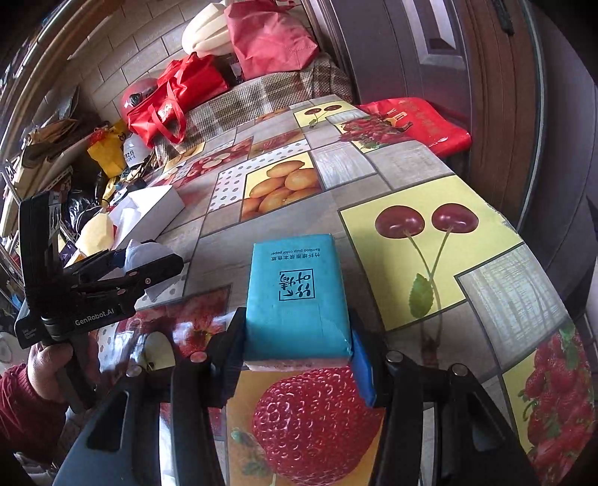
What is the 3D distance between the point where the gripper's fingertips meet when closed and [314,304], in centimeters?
3.0

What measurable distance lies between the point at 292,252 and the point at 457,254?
109mm

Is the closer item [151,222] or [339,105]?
[151,222]

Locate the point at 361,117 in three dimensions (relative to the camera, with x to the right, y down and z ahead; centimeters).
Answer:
(11.3, -23.5, 33.6)

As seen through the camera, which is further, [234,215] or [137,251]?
[234,215]

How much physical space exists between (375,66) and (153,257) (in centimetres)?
76.5

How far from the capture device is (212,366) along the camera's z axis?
0.231ft

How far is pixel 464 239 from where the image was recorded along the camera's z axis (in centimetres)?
13.0

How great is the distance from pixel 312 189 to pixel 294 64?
1.766ft

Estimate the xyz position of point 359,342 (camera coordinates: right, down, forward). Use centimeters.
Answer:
(2.5, 3.5, 8.5)

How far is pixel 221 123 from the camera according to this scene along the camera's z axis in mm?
662

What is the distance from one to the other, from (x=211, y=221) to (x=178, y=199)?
100 mm

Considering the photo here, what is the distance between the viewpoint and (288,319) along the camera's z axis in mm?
100

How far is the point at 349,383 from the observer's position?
0.104 m

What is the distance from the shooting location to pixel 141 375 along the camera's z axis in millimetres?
60

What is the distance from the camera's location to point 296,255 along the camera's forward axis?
123mm

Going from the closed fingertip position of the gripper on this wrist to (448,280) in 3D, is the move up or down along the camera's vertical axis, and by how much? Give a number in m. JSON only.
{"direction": "up", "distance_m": 0.020}

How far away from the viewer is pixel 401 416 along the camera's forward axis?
47mm

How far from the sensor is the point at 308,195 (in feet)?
0.753

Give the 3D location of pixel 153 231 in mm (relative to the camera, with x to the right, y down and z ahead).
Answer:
(-204, -31, 284)

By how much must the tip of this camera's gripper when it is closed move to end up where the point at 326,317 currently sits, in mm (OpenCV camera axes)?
(12, -9, -31)

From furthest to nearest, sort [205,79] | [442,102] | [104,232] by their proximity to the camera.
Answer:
1. [205,79]
2. [442,102]
3. [104,232]

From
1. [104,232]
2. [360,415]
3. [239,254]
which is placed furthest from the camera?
[104,232]

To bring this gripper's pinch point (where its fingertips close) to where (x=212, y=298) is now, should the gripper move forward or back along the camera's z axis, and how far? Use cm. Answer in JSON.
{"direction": "forward", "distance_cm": 4.9}

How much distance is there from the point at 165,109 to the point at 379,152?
74.0 centimetres

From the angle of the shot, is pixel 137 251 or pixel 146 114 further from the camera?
pixel 146 114

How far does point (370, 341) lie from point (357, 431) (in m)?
0.052
